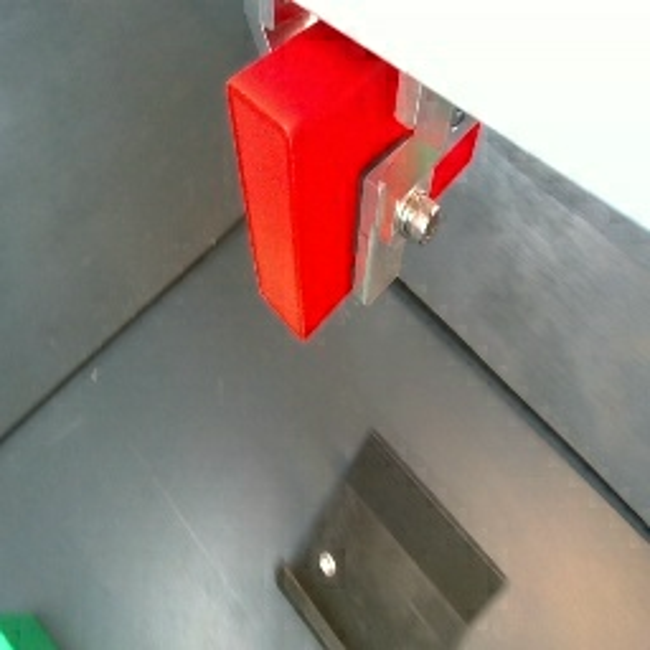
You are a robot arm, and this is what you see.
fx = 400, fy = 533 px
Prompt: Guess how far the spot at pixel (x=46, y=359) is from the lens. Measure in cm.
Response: Approximately 31.5 cm

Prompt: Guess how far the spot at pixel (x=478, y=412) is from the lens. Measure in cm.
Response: Approximately 35.3 cm

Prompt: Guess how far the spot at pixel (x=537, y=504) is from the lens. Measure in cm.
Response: Approximately 32.6 cm

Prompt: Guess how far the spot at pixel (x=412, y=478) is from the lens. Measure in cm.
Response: Approximately 28.9 cm

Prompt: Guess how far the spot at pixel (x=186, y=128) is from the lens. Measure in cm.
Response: Approximately 35.8 cm

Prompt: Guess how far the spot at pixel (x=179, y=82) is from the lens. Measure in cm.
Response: Approximately 34.8 cm

